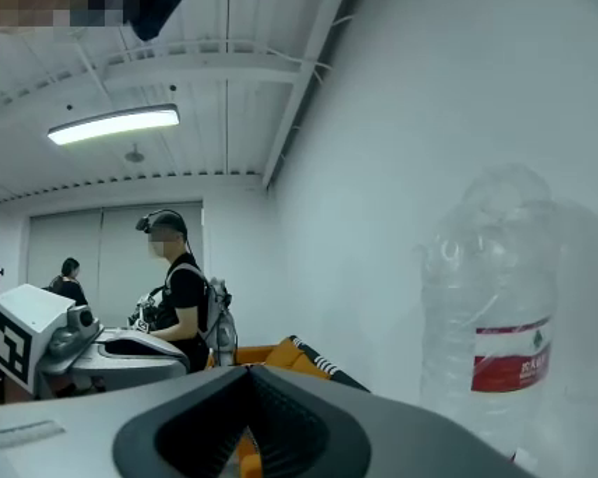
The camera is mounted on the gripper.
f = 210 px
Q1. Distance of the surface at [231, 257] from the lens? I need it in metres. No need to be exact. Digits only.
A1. 2.8

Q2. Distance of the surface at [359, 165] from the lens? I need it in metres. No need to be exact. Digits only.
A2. 1.2

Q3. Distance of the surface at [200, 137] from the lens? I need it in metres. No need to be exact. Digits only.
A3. 2.1

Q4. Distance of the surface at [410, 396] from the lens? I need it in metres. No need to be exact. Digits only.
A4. 0.7

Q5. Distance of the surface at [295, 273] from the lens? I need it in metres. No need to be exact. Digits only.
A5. 2.2

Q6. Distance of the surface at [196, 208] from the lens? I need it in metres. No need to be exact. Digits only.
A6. 3.0

